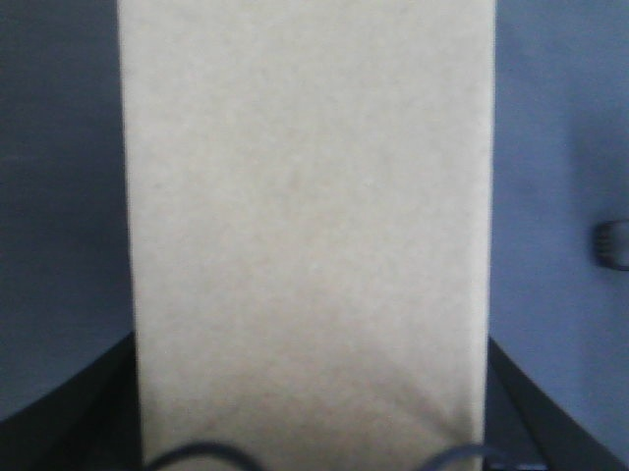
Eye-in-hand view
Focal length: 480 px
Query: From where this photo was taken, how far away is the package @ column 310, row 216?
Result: Around 76 millimeters.
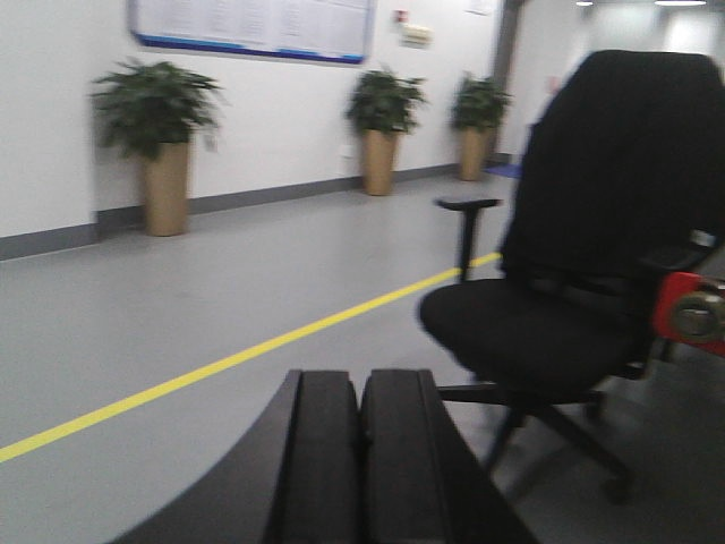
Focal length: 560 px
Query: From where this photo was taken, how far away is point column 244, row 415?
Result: Around 1614 millimeters.
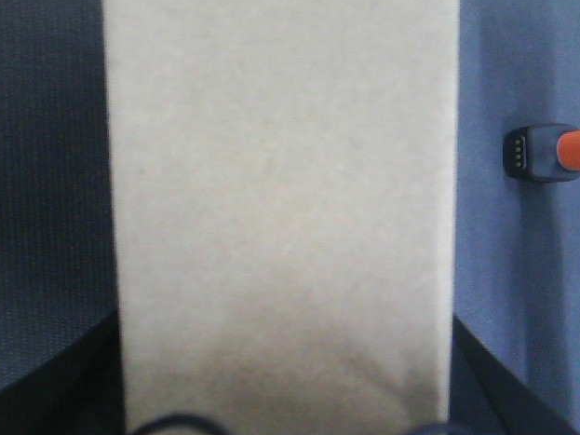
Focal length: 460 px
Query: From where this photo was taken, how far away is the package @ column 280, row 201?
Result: Around 73 millimeters.
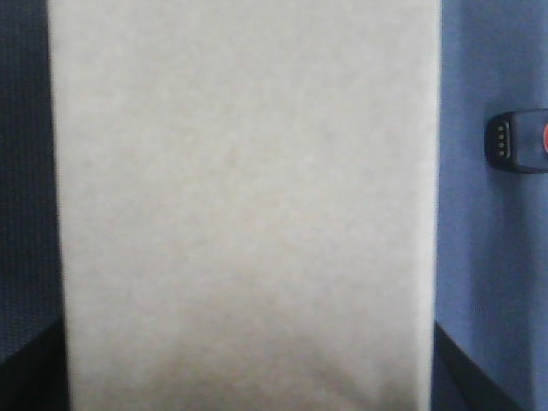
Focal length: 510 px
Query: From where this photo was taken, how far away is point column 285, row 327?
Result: Around 72 millimeters.
